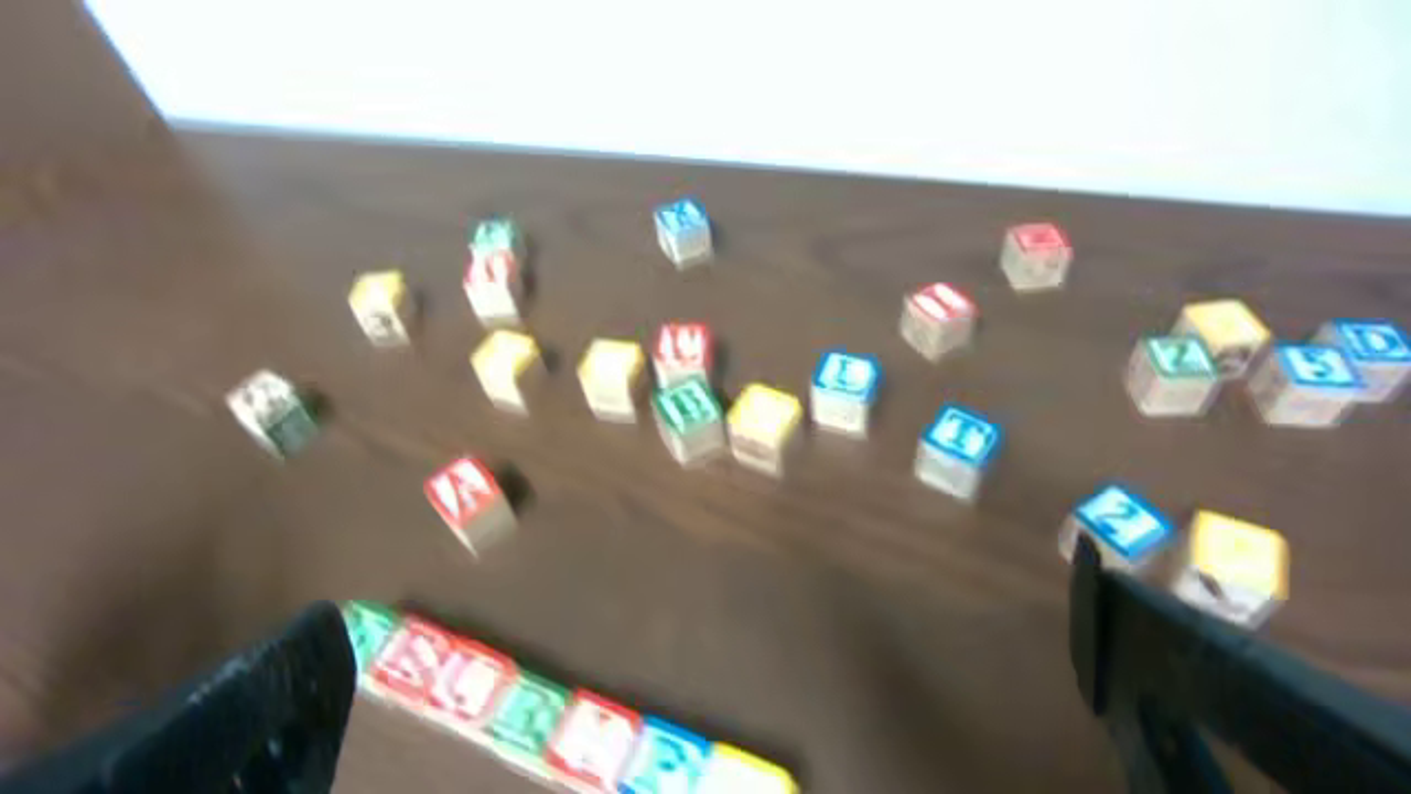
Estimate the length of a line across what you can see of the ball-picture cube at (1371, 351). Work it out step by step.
Physical span ≈ 4.0 cm
Endpoints: (1348, 321), (1399, 387)
Apparent span = sqrt((1399 - 1348)^2 + (387 - 321)^2) = 83 px
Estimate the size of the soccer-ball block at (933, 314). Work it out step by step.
Physical span ≈ 4.4 cm
Endpoints: (912, 293), (963, 345)
Apparent span = sqrt((963 - 912)^2 + (345 - 293)^2) = 73 px
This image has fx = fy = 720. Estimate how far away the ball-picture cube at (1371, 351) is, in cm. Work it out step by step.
Distance from the camera = focal length * physical span / apparent span = 720 * 4.0 / 83 = 34.7 cm
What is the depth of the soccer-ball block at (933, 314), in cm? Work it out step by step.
Distance from the camera = focal length * physical span / apparent span = 720 * 4.4 / 73 = 43.4 cm
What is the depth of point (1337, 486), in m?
0.344
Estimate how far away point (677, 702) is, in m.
0.310
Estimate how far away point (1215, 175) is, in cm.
48.3
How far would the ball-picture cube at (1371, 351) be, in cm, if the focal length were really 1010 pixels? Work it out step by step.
Distance from the camera = focal length * physical span / apparent span = 1010 * 4.0 / 83 = 48.7 cm
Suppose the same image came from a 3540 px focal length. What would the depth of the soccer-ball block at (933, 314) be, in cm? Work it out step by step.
Distance from the camera = focal length * physical span / apparent span = 3540 * 4.4 / 73 = 213.4 cm
